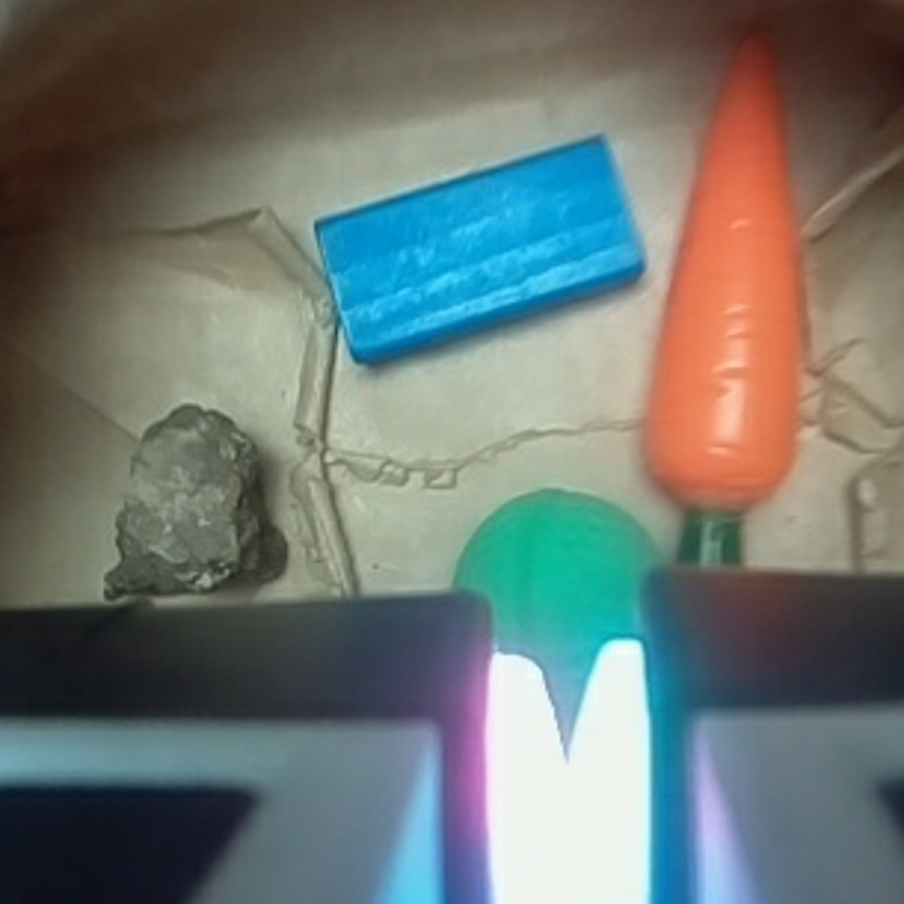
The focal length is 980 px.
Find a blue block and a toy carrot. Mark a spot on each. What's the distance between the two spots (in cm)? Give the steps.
Blue block: pixel (460, 256), depth ≈ 19.5 cm
Toy carrot: pixel (724, 404), depth ≈ 17.8 cm
Gap across the image ≈ 5.7 cm
Depth gap = 19.5 - 17.8 = 1.7 cm
Total distance = √(gap across the image² + depth gap²) = √(5.7² + 1.7²) = 5.9 cm
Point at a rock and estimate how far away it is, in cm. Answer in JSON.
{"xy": [191, 529], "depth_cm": 18.6}
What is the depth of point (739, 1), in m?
0.20
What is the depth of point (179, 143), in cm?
20.5
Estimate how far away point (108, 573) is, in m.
0.19
